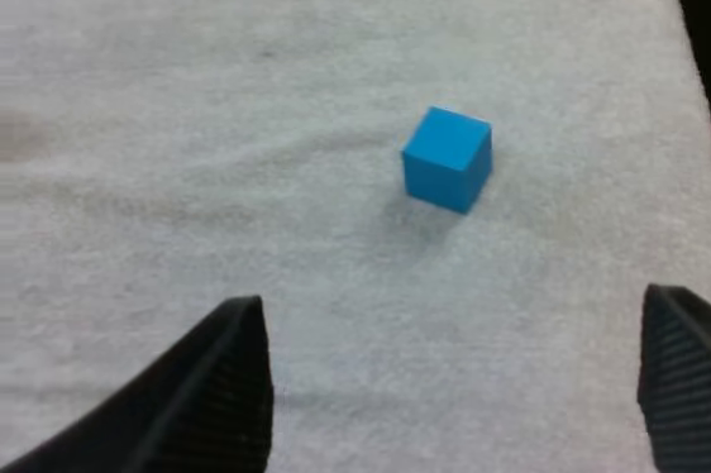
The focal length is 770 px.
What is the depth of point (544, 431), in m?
0.37
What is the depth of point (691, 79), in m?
0.51
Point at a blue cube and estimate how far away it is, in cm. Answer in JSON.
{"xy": [448, 153], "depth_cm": 43.6}
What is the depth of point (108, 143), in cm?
51.5
